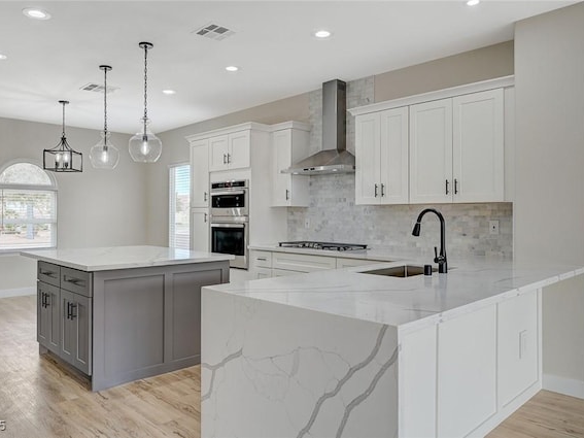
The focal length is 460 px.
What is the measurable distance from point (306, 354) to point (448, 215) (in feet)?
9.90

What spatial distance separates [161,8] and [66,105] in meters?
3.42

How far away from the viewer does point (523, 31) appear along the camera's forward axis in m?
3.48

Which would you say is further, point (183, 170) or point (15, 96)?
point (183, 170)

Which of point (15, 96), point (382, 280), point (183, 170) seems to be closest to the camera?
point (382, 280)

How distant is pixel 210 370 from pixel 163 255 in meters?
1.98

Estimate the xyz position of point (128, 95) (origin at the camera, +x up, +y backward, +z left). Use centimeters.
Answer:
(149, -548, 197)

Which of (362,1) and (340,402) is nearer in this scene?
(340,402)

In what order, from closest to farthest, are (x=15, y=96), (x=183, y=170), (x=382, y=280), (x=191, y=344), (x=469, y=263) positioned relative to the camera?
(x=382, y=280), (x=469, y=263), (x=191, y=344), (x=15, y=96), (x=183, y=170)

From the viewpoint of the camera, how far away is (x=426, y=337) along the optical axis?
1.59 m

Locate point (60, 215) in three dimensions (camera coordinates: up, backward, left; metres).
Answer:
(0.05, -7.22, 3.70)

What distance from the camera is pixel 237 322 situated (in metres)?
1.88

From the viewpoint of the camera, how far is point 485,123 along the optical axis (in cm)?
367

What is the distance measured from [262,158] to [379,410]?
14.0 ft

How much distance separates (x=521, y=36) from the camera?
348 cm

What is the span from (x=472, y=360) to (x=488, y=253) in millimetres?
2328

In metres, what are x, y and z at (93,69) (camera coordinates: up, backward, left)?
(1.49, -4.53, 1.99)

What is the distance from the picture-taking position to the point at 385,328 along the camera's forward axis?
1.39 m

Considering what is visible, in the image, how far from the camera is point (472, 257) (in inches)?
158

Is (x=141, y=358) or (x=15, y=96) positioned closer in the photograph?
(x=141, y=358)

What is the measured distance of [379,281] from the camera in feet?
7.01

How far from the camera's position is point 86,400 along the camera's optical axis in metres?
3.05

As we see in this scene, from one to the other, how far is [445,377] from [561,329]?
2117mm
